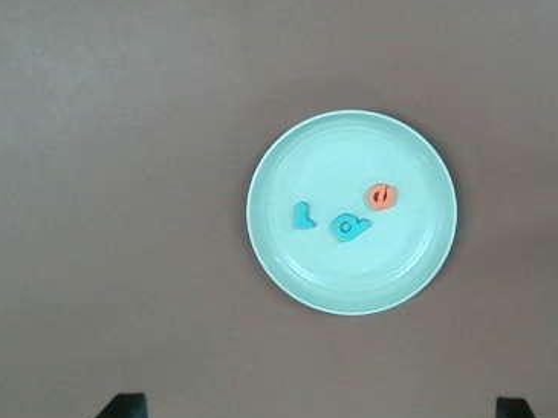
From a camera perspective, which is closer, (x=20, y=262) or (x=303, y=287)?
(x=303, y=287)

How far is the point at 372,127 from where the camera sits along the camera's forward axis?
0.550m

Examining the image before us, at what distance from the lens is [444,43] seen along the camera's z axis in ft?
1.755

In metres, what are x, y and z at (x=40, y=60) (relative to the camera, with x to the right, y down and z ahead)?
(-0.222, -0.140, 0.590)

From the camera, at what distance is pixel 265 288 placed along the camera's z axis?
61.0cm

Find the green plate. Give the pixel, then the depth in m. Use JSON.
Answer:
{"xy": [332, 279], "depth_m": 0.594}

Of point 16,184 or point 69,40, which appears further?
point 16,184

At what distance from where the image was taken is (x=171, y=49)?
0.571 metres

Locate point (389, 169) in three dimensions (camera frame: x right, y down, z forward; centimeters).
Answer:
(10.7, -3.8, 56.3)

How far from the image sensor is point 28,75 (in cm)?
59.5

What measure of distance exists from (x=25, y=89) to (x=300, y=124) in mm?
267

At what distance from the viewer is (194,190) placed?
598 mm

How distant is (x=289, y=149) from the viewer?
0.564 meters

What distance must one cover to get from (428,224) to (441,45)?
0.171 m

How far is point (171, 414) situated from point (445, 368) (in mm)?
294

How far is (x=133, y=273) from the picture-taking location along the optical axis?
2.048ft

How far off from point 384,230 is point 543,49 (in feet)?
0.753

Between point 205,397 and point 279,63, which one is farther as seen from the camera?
point 205,397
